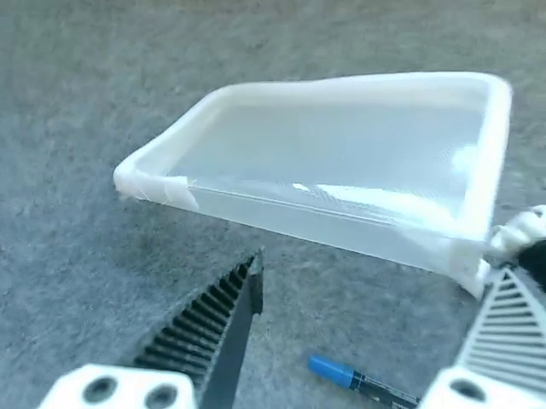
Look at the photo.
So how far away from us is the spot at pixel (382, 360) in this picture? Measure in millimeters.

223 mm.

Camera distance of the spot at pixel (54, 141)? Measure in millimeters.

322 mm.

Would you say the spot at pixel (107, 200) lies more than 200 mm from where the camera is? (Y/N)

Y.

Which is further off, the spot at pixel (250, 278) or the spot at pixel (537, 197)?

The spot at pixel (537, 197).

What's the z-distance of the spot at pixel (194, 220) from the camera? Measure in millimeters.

277 mm.

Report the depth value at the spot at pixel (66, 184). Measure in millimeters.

300 mm.

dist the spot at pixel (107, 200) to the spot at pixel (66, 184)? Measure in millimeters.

39 mm.

